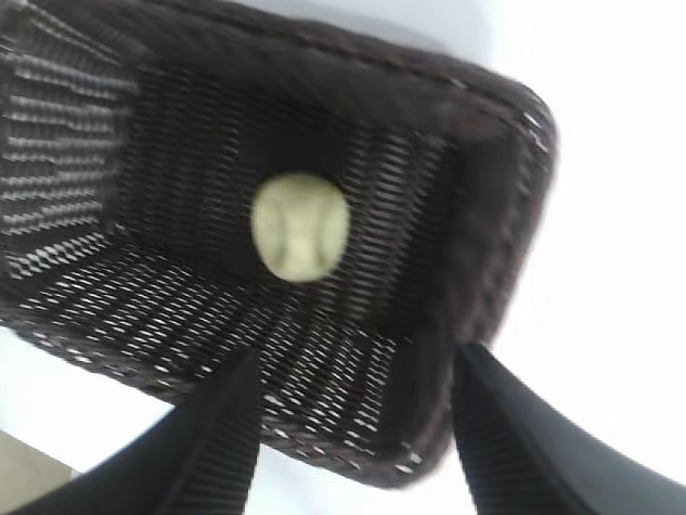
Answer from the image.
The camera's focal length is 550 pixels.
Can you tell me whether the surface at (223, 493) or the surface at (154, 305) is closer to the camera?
surface at (223, 493)

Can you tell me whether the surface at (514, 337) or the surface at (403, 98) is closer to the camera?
surface at (403, 98)

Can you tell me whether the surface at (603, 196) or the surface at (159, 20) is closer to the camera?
surface at (159, 20)

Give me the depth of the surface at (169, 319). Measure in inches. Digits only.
13.5

